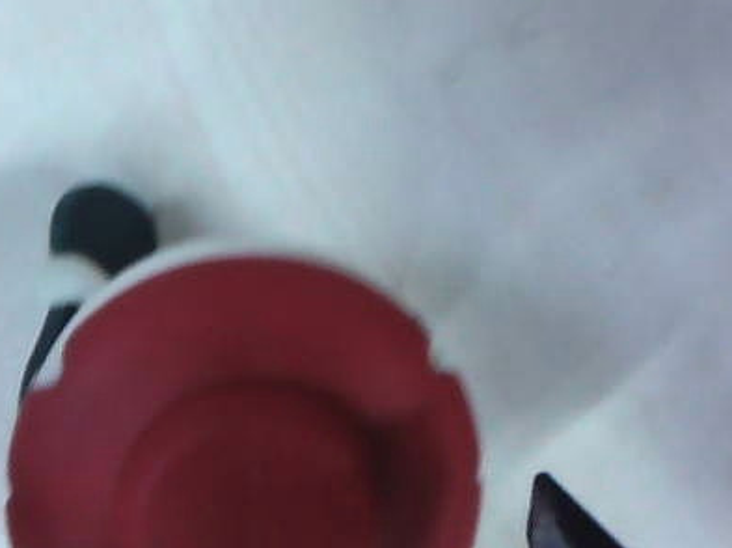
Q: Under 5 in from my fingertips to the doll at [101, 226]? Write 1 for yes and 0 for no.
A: 1
